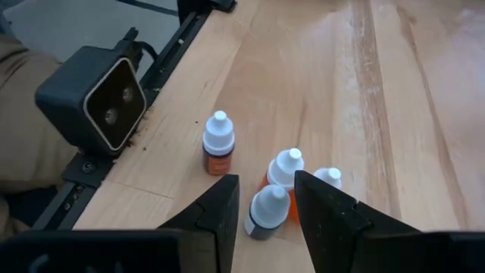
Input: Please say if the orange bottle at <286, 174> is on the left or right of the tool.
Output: right
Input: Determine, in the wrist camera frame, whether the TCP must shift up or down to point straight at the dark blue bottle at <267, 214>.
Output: down
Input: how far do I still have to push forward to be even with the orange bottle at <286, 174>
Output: 0.4 inches
